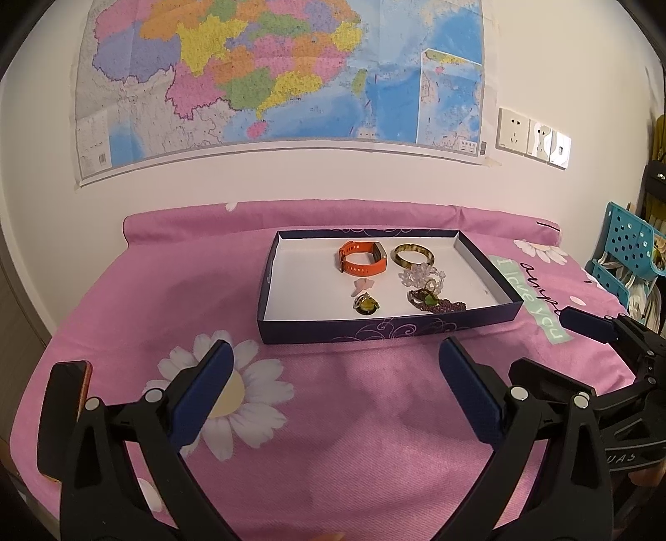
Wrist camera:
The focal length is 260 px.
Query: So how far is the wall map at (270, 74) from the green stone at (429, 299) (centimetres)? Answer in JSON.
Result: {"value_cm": 41.9}
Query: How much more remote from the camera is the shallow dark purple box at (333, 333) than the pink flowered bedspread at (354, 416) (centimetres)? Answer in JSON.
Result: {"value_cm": 5.5}
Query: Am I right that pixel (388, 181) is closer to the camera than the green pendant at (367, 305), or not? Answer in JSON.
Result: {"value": false}
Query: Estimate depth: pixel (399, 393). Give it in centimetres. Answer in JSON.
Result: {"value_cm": 19.4}
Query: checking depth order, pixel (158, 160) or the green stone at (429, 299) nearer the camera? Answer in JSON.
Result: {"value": "green stone at (429, 299)"}
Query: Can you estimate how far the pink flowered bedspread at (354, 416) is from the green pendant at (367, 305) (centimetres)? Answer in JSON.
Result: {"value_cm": 12.5}
